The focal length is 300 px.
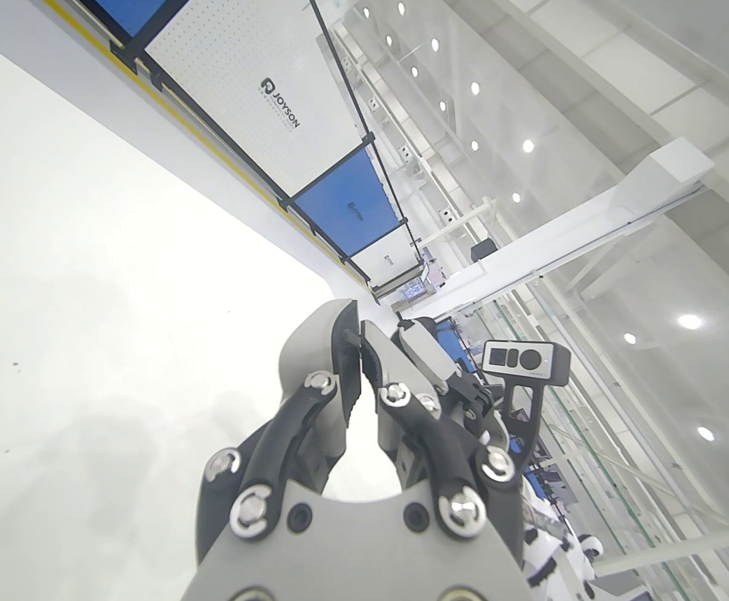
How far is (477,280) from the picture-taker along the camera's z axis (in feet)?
11.089

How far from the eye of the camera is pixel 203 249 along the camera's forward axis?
37.6 centimetres

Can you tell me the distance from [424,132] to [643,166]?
148.49 inches

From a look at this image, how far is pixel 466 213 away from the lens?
15.499 feet

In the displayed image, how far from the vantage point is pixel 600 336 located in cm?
413.1

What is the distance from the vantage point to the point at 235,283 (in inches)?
15.97

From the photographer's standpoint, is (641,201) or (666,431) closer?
(641,201)

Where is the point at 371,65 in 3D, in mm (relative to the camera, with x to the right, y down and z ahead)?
(129, -4267, 5370)

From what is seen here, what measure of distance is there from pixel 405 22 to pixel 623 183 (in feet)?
14.757

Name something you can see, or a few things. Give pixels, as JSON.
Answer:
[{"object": "zip tie", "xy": [350, 334]}]

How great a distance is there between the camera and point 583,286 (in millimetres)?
4119

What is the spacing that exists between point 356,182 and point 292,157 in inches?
25.28

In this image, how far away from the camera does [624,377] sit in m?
3.916

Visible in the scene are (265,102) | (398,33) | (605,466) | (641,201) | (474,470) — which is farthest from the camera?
(398,33)

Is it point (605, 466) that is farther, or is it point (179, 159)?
point (605, 466)

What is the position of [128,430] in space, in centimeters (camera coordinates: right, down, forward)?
(-16.8, 9.2, 18.5)

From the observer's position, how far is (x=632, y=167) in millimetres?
2804

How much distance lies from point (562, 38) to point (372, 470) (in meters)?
4.176
